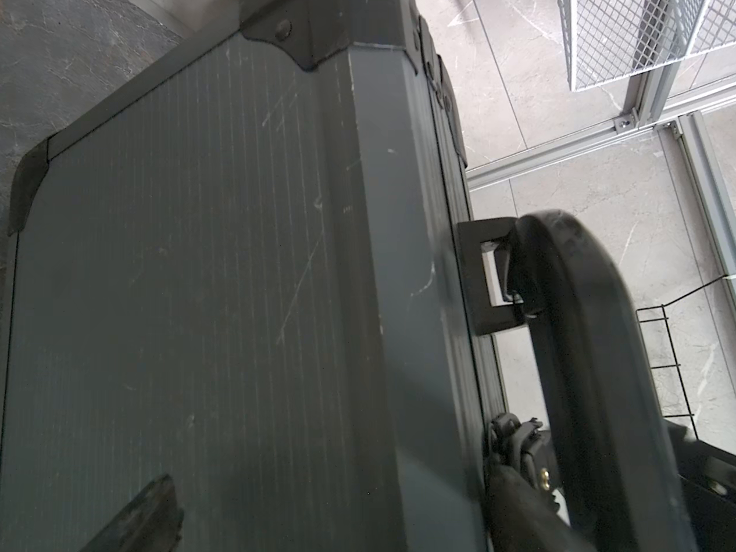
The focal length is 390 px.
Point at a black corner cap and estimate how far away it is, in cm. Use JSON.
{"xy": [333, 0], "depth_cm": 11.6}
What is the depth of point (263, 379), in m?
0.103
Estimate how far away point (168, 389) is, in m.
0.123
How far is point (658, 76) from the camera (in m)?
0.532
